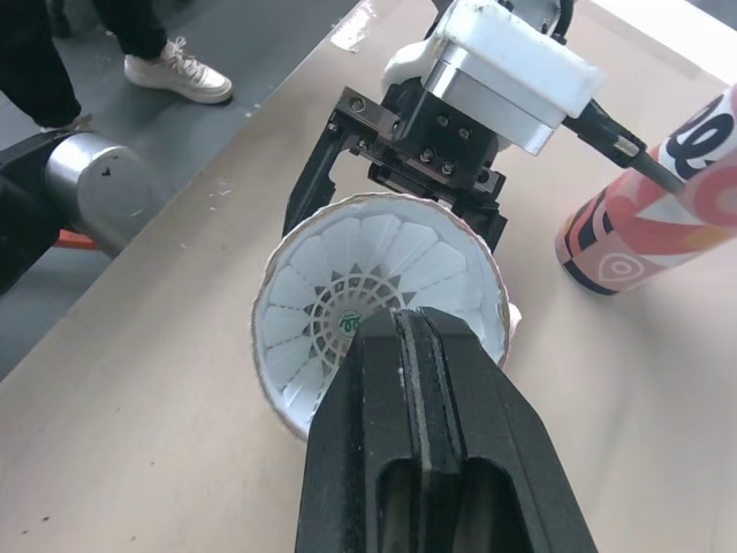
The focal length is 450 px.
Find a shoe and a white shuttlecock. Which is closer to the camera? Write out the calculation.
Shoe: at (175, 72), depth ≈ 105.5 cm
White shuttlecock: at (372, 252), depth ≈ 13.5 cm
Comparison: 13.5 < 105.5
Closer: white shuttlecock
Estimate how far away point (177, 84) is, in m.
1.07
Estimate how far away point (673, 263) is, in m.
0.25
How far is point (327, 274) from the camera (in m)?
0.13
